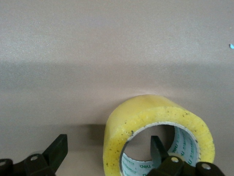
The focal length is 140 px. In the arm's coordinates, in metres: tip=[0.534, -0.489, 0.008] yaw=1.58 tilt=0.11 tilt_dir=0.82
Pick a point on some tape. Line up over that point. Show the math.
Tape: at (146, 112)
Where the gripper would land: (109, 143)
Offset right in the image: about 0.033 m
Offset up in the image: about 0.048 m
Image right, in the arm's axes = (cos(yaw), sin(yaw)) = (cos(1.58), sin(1.58)) = (-0.009, 1.000)
Image up, in the arm's axes = (-sin(yaw), cos(yaw)) = (-1.000, -0.009)
Move = offset right * image right + offset up * image up = 0.033 * (-0.009, 1.000) + 0.048 * (-1.000, -0.009) = (-0.048, 0.033) m
Goal = tip + move = (0.534, -0.489) + (-0.048, 0.033) = (0.486, -0.456) m
Length of the move = sqrt((-0.048)^2 + 0.033^2) = 0.058 m
Already lined up (within 0.02 m)? 0.058 >= 0.02, so no
